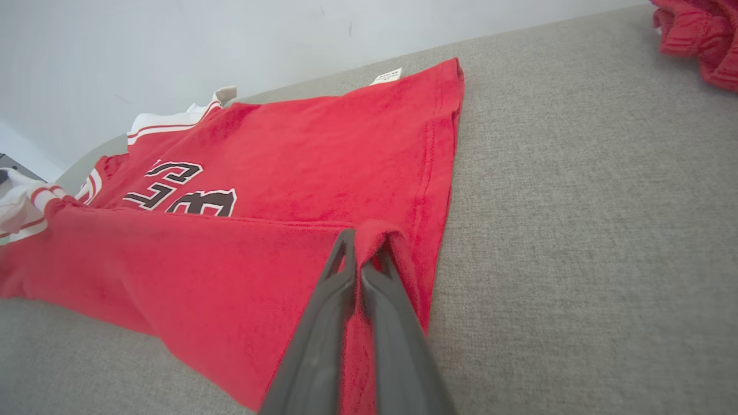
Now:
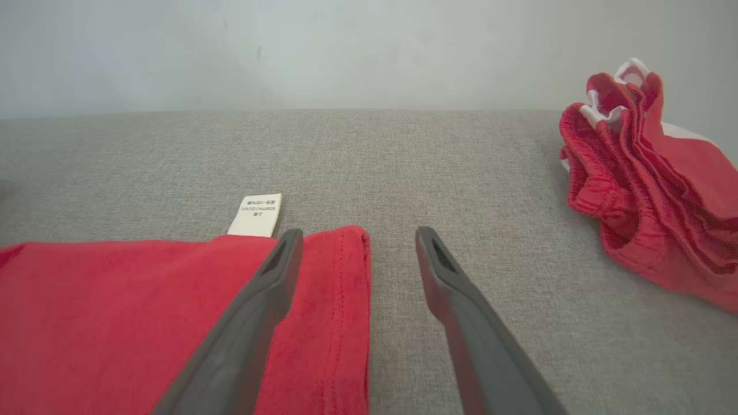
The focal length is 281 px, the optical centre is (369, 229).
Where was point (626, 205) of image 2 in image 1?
[721, 29]
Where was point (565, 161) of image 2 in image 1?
[659, 28]
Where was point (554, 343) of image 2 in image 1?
[649, 151]
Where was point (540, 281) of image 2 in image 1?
[633, 112]
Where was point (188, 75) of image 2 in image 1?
[300, 63]
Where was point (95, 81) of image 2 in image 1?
[235, 83]
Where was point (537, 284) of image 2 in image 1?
[629, 114]
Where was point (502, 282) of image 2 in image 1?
[591, 118]
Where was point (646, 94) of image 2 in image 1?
out of view
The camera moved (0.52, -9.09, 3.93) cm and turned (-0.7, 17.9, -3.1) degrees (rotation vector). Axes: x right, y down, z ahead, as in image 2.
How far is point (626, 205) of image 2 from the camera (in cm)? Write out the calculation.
In image 1: (721, 29)
Lens distortion: too large to triangulate
Depth by eye ≈ 15.3 cm
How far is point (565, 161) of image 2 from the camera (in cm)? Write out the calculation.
In image 1: (659, 28)
Lens distortion: too large to triangulate
Depth by eye ≈ 21.1 cm
